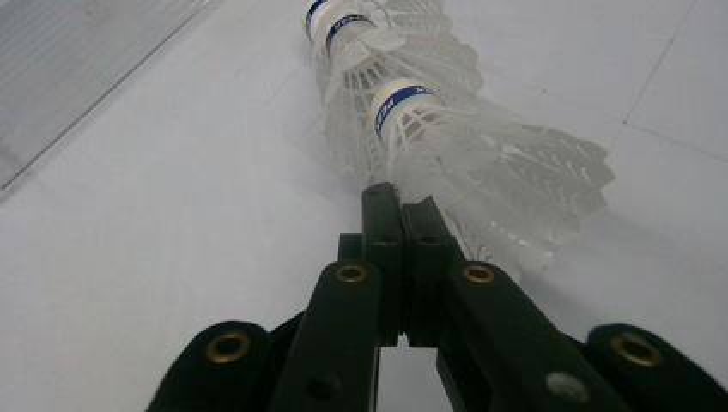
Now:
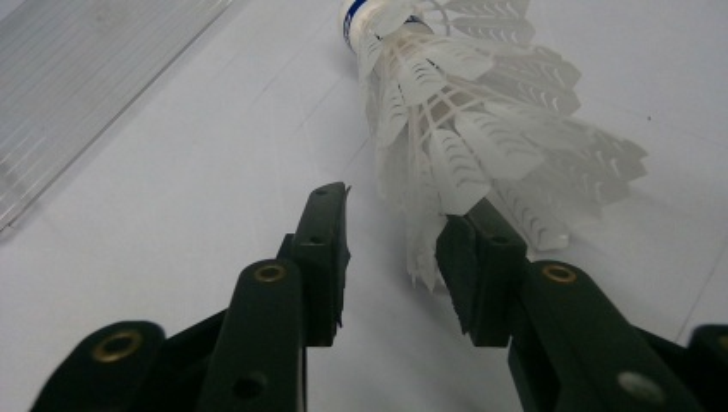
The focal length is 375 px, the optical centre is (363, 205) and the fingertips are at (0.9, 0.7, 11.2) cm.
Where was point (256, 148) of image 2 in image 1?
[229, 120]
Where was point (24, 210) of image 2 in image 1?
[17, 175]
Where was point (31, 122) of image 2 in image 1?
[23, 101]
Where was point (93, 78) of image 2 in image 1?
[82, 63]
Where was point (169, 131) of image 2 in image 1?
[152, 107]
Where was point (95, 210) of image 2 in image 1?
[84, 174]
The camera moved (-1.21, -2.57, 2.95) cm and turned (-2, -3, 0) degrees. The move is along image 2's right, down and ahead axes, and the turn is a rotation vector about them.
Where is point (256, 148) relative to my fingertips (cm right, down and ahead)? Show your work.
In image 1: (229, 120)
Lens distortion: small
Without the rotation = (229, 120) rotated by (2, 3, 0) degrees = (250, 108)
Shift in y = 108 - 148 = -40 px
Pixels from centre = 108 - 205 = -97 px
Depth = (focal length * move down - pixels from centre * move ahead) / shift = (375 * (-2.57) - (-97) * 2.95) / (-40) = (-963.75 - (-286.15)) / (-40) = -677.6 / (-40) = 16.9 cm
Right of the camera = (x - centre x) * depth / focal length = (256 - 363) * 16.9 / 375 = -4.8 cm
Down from the camera = (y - centre y) * depth / focal length = (148 - 205) * 16.9 / 375 = -2.6 cm
From the fingertips = (right, down, depth) - fingertips = (-4.8, -2.6, 16.9) - (0.9, 0.7, 11.2) = (-5.7, -3.3, 5.7) cm
Between the fingers? no
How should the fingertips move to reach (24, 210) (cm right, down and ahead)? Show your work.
In image 1: (17, 175)
Lens distortion: small
Without the rotation = (17, 175) rotated by (2, 3, 0) degrees = (51, 163)
Shift in y = 163 - 210 = -47 px
Pixels from centre = 163 - 205 = -42 px
Depth = (focal length * move down - pixels from centre * move ahead) / shift = (375 * (-2.57) - (-42) * 2.95) / (-47) = (-963.75 - (-123.9)) / (-47) = -839.85 / (-47) = 17.9 cm
Right of the camera: about -16.4 cm
Down from the camera: about 0.2 cm
From the fingertips = (right, down, depth) - fingertips = (-16.4, 0.2, 17.9) - (0.9, 0.7, 11.2) = (-17.3, -0.5, 6.7) cm
Between the fingers? no
